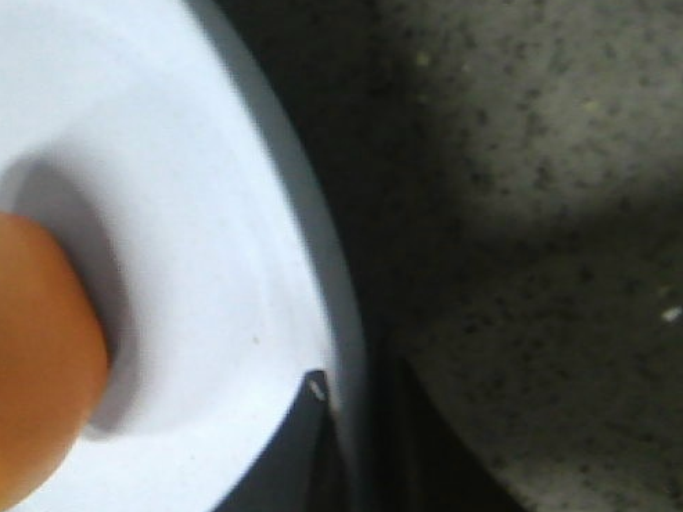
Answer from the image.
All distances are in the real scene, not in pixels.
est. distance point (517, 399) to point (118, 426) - 4.1in
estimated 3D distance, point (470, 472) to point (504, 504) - 0.3in
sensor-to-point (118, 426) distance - 7.0in
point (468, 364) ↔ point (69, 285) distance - 3.8in
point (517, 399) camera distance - 5.1in
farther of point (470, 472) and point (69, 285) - point (69, 285)
